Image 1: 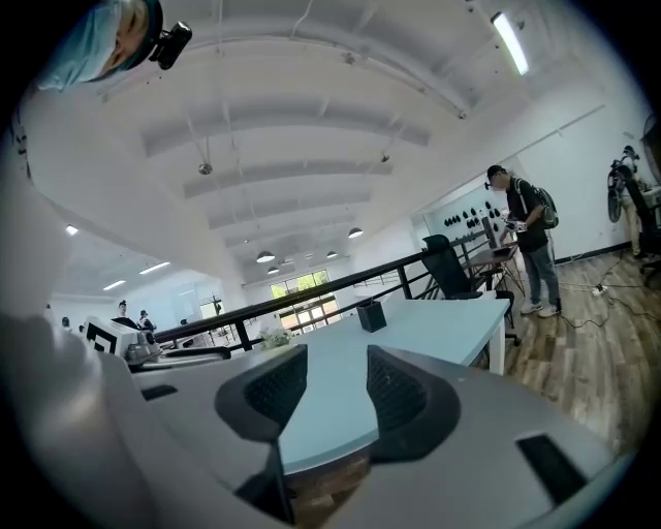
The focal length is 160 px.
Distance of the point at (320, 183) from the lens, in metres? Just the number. 4.28
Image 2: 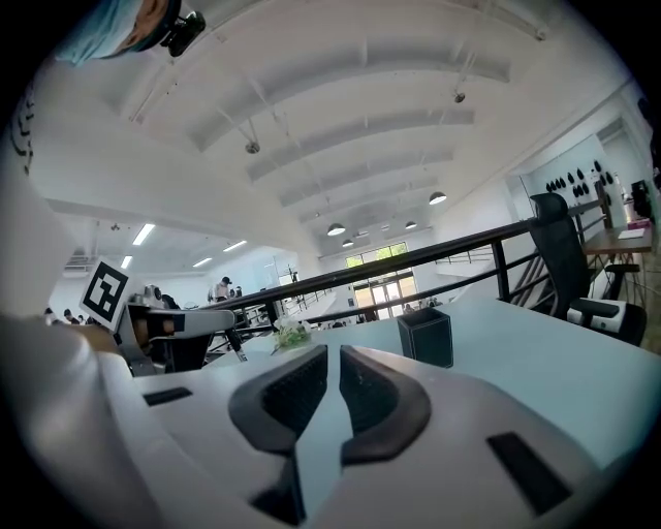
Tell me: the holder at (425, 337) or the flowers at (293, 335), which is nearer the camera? holder
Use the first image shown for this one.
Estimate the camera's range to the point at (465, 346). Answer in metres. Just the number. 0.32
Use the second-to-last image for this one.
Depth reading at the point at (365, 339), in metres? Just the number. 0.63
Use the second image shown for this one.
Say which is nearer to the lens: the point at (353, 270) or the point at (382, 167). point at (353, 270)
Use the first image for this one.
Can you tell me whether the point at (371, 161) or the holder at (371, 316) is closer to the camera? holder at (371, 316)
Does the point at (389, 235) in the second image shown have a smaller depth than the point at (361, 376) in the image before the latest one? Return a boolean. false
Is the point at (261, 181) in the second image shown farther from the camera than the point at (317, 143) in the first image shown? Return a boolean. true
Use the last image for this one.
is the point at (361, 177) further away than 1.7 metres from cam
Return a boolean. true
